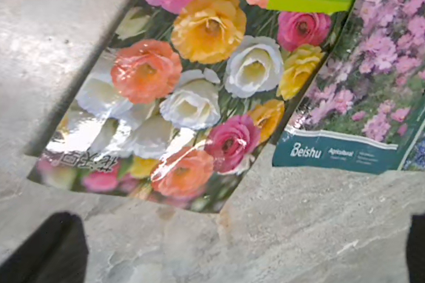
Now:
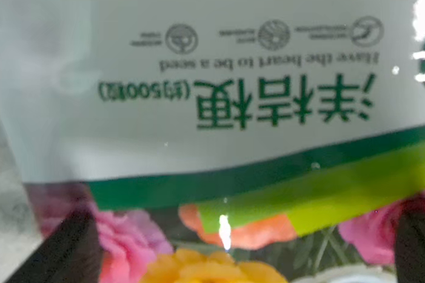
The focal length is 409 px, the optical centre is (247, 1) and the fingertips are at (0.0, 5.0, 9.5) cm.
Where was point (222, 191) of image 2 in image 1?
out of view
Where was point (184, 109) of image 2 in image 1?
out of view
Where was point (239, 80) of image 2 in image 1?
out of view
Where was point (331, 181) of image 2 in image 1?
out of view
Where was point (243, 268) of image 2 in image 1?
[237, 13]
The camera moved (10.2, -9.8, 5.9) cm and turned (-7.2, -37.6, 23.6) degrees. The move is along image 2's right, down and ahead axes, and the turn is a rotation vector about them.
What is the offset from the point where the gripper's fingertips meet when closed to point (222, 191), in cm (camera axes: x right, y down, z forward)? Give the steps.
In image 1: out of view, so can't triangulate
Depth by eye ≈ 8.7 cm
Right of the camera ≈ -0.5 cm
Down from the camera ≈ 3.8 cm
From the fingertips = (right, down, depth) - fingertips = (-0.5, 3.8, 8.7) - (0.0, 5.0, 9.5) = (-0.5, -1.2, -0.8) cm
If I closed now, would that point be between the fingertips? maybe
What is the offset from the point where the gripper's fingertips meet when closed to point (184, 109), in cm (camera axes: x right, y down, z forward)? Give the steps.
In image 1: out of view, so can't triangulate
Depth by eye ≈ 7.9 cm
Right of the camera = (x - centre x) × depth / focal length = (184 - 247) × 7.9 / 409 = -1.2 cm
Down from the camera = (y - centre y) × depth / focal length = (109 - 1) × 7.9 / 409 = 2.1 cm
From the fingertips = (right, down, depth) - fingertips = (-1.2, 2.1, 7.9) - (0.0, 5.0, 9.5) = (-1.2, -2.9, -1.6) cm
If I closed now, would that point be between the fingertips? no
